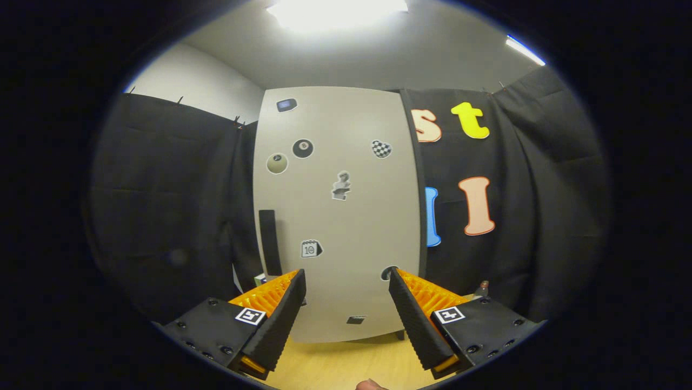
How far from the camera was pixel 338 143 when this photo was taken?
0.31 metres

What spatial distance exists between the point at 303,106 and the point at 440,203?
2.084 ft

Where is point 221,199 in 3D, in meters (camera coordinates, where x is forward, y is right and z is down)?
(0.863, -0.776, -0.021)

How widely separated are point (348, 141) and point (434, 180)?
20.11 inches

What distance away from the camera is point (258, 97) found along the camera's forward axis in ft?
4.59

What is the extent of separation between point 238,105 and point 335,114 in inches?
62.07

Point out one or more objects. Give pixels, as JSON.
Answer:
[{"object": "black vertical handle", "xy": [268, 242]}, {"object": "shoe cabinet", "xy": [352, 217]}, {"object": "light wooden table", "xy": [346, 363]}]

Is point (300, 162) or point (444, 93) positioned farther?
point (444, 93)

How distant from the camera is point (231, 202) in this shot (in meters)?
0.90

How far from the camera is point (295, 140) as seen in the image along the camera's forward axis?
29.4 centimetres

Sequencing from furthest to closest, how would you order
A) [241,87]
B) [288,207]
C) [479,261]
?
[241,87]
[479,261]
[288,207]

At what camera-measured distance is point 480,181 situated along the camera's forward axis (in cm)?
61.0

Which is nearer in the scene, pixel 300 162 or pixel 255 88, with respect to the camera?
pixel 300 162

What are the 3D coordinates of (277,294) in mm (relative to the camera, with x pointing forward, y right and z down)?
(96, -49, 71)

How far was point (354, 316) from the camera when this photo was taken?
0.29 metres

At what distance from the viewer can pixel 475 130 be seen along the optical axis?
2.017 feet

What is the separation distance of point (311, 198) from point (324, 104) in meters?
0.22

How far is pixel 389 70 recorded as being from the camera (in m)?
1.20
